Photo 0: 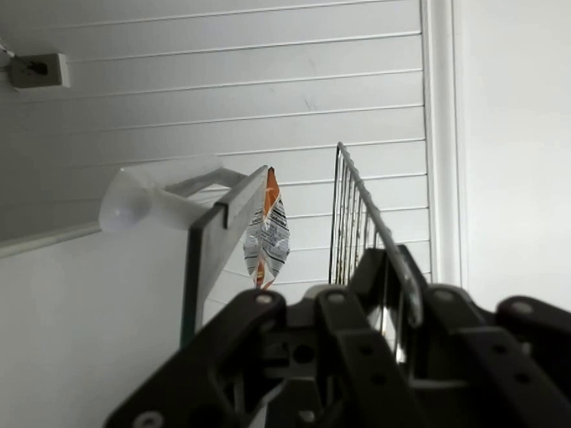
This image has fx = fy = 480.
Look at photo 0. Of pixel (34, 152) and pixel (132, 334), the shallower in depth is pixel (132, 334).
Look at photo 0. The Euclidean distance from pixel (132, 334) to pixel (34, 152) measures one hundred twelve centimetres.
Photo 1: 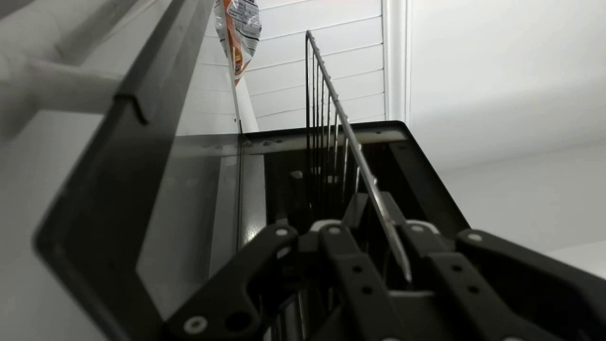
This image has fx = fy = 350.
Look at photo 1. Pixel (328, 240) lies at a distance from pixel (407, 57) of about one hundred eight centimetres.
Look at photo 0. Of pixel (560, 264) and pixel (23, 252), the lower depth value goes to pixel (23, 252).
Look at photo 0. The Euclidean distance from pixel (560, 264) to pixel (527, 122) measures thirty-six centimetres.
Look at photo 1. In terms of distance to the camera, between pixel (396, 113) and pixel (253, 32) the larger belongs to pixel (396, 113).
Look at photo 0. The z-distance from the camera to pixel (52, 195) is one hundred twenty centimetres.
